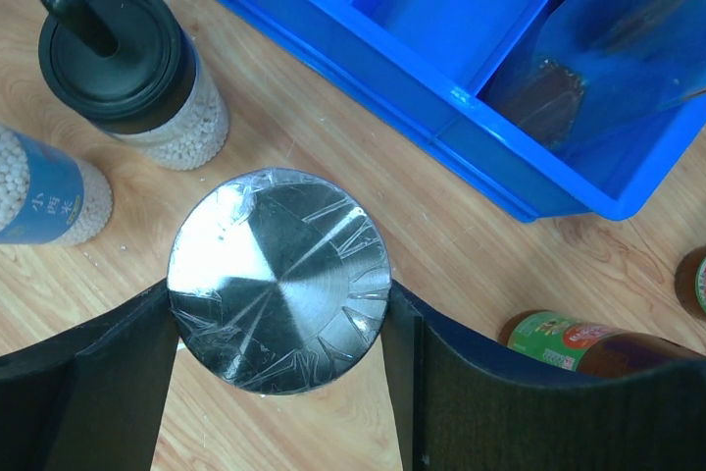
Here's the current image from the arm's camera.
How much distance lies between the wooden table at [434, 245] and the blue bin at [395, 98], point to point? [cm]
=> Best guess: 9.9 centimetres.
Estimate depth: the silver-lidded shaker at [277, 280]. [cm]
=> Depth: 12.5 centimetres.
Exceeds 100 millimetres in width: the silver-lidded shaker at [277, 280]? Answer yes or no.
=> No
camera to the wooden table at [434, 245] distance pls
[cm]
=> Close to 27.9 centimetres.
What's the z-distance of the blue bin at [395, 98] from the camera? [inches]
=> The depth is 9.7 inches.
